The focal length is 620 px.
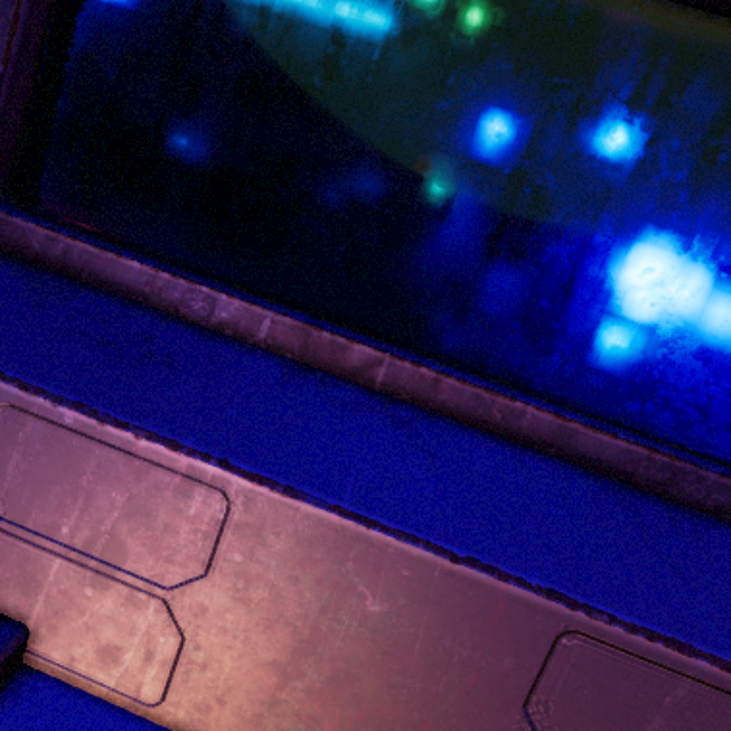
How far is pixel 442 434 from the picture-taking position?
67.8 inches

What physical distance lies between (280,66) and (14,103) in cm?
84

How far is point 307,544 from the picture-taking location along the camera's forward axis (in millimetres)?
1331

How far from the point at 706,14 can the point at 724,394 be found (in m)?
1.05

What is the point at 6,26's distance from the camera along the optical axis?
5.37ft

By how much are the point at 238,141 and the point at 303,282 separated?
483 millimetres

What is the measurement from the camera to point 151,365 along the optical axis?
153cm

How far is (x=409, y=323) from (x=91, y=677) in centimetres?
128

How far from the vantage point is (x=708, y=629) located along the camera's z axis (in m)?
1.41

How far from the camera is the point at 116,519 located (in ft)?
4.39

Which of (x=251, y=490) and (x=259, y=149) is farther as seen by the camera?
(x=259, y=149)

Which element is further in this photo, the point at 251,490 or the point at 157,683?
the point at 157,683

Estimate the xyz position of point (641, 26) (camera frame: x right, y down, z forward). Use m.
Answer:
(0.74, -0.94, 1.76)

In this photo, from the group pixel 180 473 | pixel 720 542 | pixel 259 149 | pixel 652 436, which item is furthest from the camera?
pixel 652 436

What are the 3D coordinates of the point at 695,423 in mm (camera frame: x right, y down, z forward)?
(950, 162, 1972)

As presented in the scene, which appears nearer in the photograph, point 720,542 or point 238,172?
point 720,542

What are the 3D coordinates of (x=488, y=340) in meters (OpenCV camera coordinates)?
(0.36, -0.08, 1.95)

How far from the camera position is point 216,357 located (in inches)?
65.5

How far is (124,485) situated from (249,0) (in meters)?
1.45

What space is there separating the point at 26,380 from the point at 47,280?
0.53 meters

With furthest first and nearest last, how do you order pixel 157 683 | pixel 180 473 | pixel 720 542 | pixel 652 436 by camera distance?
pixel 652 436 > pixel 720 542 > pixel 157 683 > pixel 180 473

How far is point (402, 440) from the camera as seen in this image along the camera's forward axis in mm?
1627

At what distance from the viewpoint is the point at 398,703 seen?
139cm
